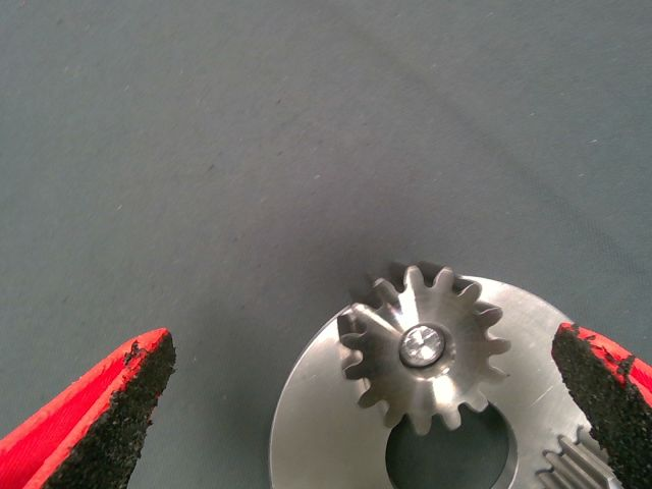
Give me the range from the camera to the larger gear at (423, 347).
Options: 274 mm | 111 mm | 70 mm | 174 mm
111 mm
Between the spot at (623, 217) and the spot at (270, 350), how far is it?
Options: 266 mm | 145 mm | 488 mm | 895 mm
145 mm
The plate at (317, 429): more than 300 mm from the lens or not?
Options: Yes | No
No
Looking at this photo, what's the depth of the spot at (237, 395)?
Options: 218 mm | 334 mm | 143 mm
143 mm
Guess how far the spot at (623, 217) is from the lens.
Options: 151 mm | 260 mm
151 mm
